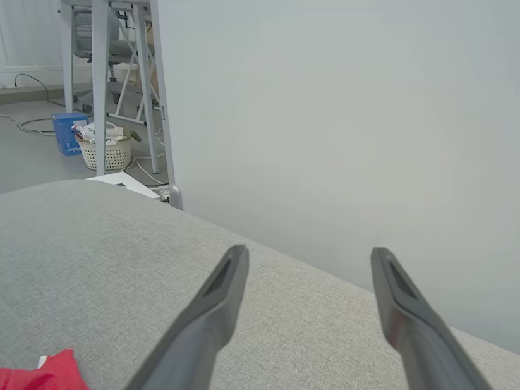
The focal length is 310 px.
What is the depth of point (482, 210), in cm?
46.8
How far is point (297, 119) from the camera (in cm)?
58.7
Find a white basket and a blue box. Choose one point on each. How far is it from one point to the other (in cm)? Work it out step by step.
White basket: at (118, 152), depth ≈ 152.6 cm
Blue box: at (67, 119), depth ≈ 165.6 cm
Difference in the image plane ≈ 41.8 cm
Depth difference = 165.6 - 152.6 = 13.0 cm
Straight-line distance = √(difference in the image plane² + depth difference²) = √(41.8² + 13.0²) = 43.8 cm
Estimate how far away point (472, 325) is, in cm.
54.5
